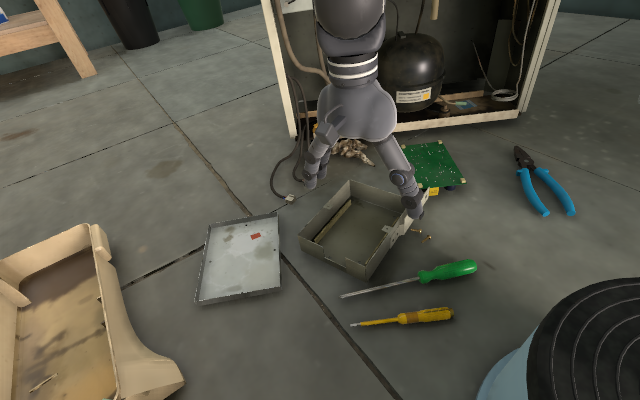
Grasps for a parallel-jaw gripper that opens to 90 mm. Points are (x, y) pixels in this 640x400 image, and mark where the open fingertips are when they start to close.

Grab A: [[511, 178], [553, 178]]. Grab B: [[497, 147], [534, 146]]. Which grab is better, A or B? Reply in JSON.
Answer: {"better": "A", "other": "misses"}

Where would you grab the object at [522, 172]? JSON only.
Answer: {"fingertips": [[511, 182], [558, 180]]}

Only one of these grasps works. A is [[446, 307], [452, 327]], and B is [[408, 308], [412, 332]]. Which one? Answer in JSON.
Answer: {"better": "B", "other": "off_balance"}

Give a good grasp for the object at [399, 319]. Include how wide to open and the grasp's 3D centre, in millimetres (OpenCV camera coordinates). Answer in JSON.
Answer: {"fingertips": [[398, 310], [405, 333]], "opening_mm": 33, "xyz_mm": [112, 167, 444]}

